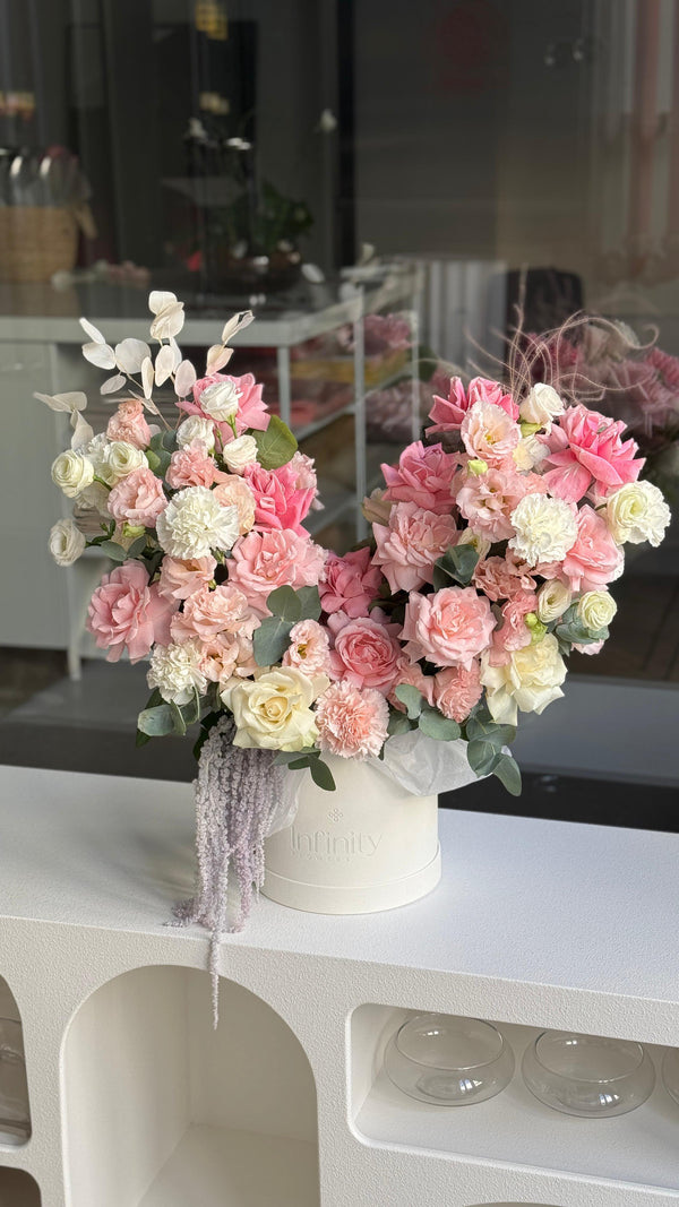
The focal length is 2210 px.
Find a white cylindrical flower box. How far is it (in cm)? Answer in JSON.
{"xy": [354, 845], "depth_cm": 222.1}
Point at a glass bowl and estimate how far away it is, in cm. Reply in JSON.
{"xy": [587, 1074], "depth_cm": 228.9}
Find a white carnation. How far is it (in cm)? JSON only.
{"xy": [196, 524], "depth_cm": 203.7}
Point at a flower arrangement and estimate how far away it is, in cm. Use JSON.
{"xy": [368, 611], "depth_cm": 218.0}
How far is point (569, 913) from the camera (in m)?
2.272
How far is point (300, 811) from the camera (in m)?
2.219
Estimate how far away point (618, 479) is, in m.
2.067
